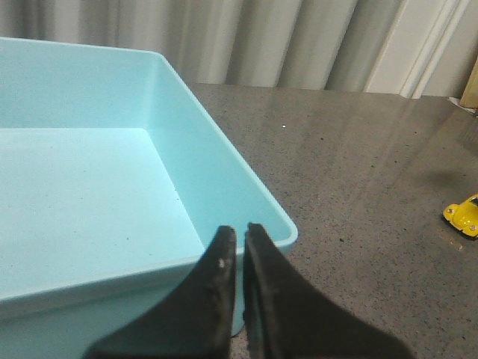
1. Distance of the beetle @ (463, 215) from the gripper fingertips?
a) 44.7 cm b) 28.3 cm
a) 44.7 cm
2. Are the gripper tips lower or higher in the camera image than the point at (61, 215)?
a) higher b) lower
b) lower
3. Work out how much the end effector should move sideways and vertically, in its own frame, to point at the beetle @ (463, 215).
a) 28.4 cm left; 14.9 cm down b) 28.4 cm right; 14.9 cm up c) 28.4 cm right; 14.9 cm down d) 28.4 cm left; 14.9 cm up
c) 28.4 cm right; 14.9 cm down
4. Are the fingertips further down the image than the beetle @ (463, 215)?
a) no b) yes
b) yes
